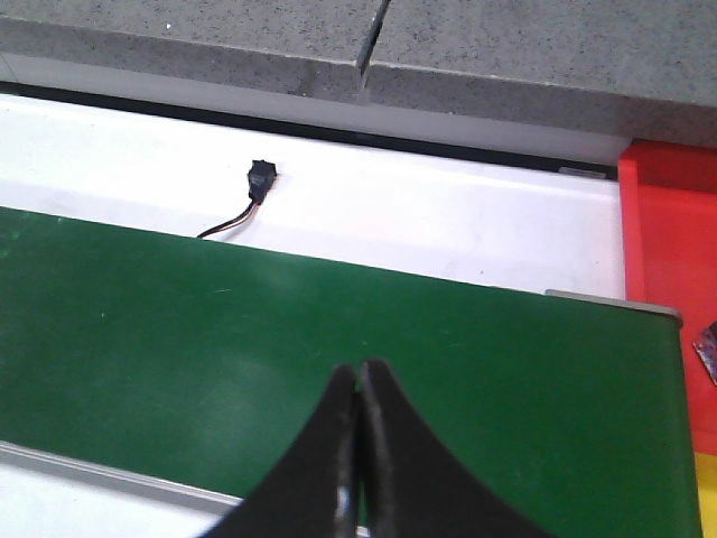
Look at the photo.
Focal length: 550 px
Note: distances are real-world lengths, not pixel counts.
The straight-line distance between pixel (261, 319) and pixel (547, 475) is 7 inches.
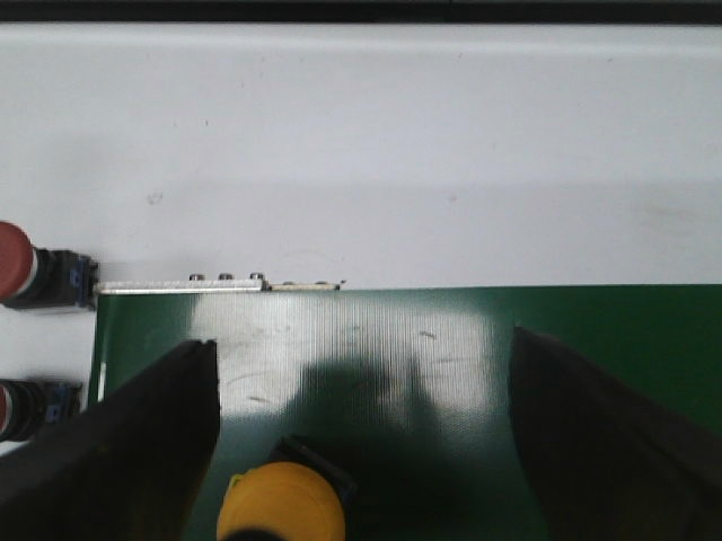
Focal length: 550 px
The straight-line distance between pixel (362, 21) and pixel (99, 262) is 9 inches.
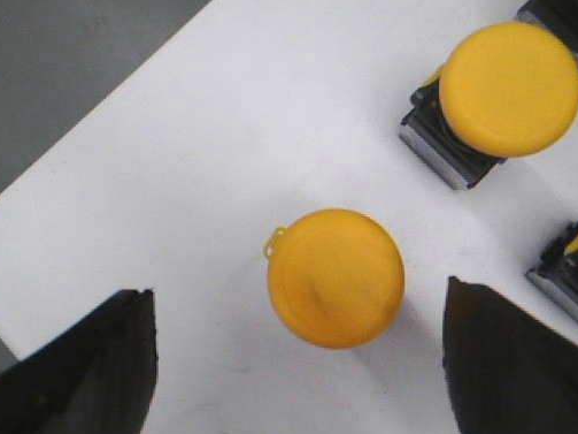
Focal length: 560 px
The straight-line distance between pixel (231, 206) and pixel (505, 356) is 6 inches.
